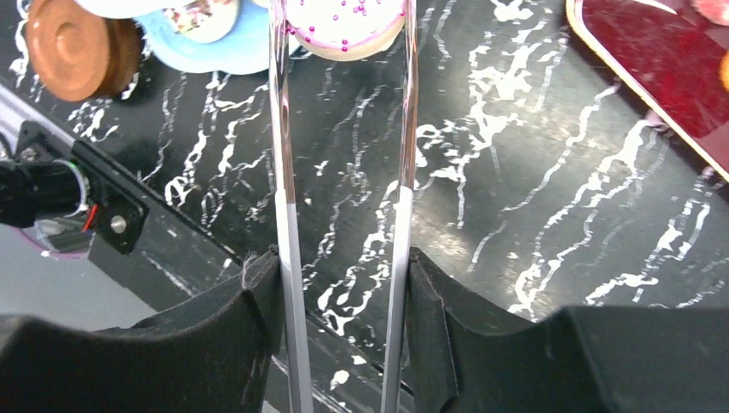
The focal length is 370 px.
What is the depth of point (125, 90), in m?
0.396
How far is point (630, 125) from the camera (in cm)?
26.8
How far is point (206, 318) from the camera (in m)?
0.075
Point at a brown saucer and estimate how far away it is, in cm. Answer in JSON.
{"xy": [84, 47], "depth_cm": 36.3}
